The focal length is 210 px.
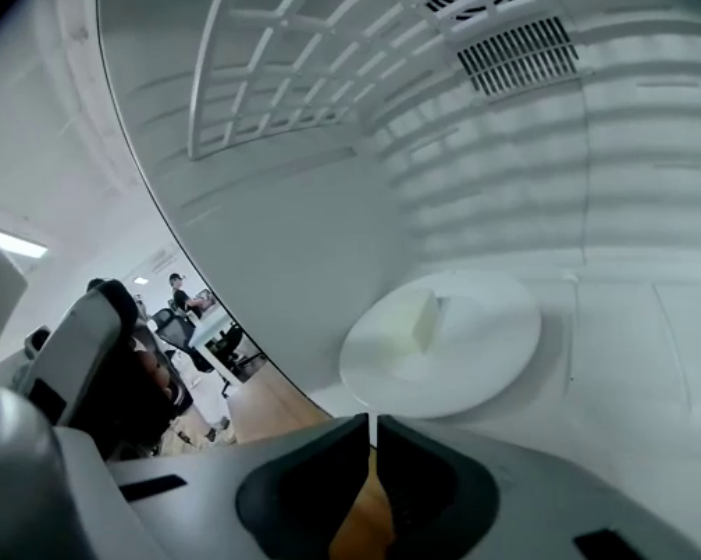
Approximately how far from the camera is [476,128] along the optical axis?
0.144 meters

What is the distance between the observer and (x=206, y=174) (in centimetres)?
14.4

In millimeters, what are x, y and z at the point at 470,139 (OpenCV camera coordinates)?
(100, -126, 152)

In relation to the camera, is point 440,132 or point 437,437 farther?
point 440,132

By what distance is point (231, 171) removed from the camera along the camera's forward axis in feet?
0.507

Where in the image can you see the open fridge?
[648, 161]

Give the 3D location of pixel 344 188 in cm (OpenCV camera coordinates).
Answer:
(-0.7, -9.4, 21.0)

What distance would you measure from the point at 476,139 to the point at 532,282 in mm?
130

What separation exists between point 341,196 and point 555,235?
20.1cm

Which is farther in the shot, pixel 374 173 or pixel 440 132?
pixel 374 173

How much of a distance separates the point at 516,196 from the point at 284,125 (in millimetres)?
213

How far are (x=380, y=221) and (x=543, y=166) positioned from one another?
0.163 metres

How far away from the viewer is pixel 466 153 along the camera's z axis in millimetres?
161

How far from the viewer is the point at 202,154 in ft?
0.458

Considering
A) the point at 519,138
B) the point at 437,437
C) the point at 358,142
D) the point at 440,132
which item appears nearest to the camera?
the point at 437,437

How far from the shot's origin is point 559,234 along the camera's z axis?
130 mm

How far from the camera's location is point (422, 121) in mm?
172

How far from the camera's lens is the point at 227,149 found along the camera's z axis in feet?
0.494
